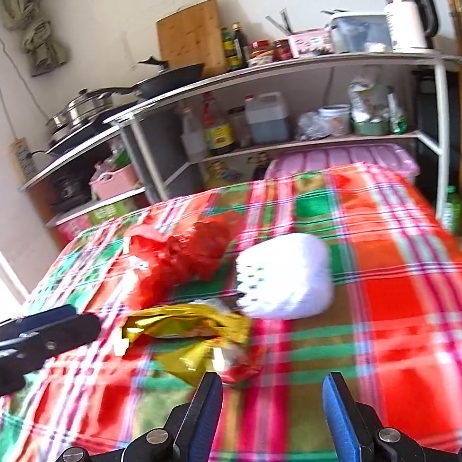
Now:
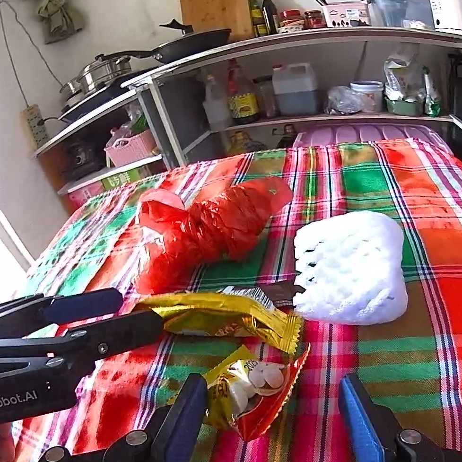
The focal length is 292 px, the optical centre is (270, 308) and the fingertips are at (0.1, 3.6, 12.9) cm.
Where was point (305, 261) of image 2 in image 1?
[245, 274]
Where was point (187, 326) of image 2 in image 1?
[165, 331]
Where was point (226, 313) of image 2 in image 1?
[192, 318]
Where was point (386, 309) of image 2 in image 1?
[306, 304]
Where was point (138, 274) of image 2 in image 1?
[128, 294]
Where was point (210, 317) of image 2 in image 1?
[182, 322]
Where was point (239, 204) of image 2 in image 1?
[203, 234]
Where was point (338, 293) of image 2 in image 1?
[270, 295]
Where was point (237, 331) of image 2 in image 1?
[203, 331]
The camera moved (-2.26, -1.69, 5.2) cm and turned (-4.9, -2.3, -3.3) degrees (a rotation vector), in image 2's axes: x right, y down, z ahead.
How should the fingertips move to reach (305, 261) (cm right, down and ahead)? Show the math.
In image 1: (245, 274)
Lens distortion: small
With the camera's turn undone = (245, 274) rotated by (4.9, 2.3, 3.3) degrees = (259, 247)
Shift in x = 259 - 305 = -46 px
Pixels from centre = 259 - 270 = -11 px
Depth = (focal length × move right - pixels from centre × move ahead) / shift = (292 × (-2.26) - (-11) × 5.2) / (-46) = (-659.92 - (-57.2)) / (-46) = -602.72 / (-46) = 13.1 cm
Right of the camera = (x - centre x) × depth / focal length = (305 - 270) × 13.1 / 292 = 1.6 cm
Down from the camera = (y - centre y) × depth / focal length = (261 - 308) × 13.1 / 292 = -2.1 cm
From the fingertips = (right, down, depth) - fingertips = (1.6, -2.1, 13.1) - (0.1, 3.6, 12.9) = (1.5, -5.7, 0.2) cm
If I closed now, would that point be between the fingertips? no
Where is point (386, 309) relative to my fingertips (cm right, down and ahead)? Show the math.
In image 1: (306, 304)
Lens distortion: too large to triangulate
Depth by eye ≈ 12.7 cm
Right of the camera ≈ 5.3 cm
Down from the camera ≈ 0.1 cm
From the fingertips = (right, down, depth) - fingertips = (5.3, 0.1, 12.7) - (0.1, 3.6, 12.9) = (5.2, -3.5, -0.2) cm
If I closed now, would that point be between the fingertips? no
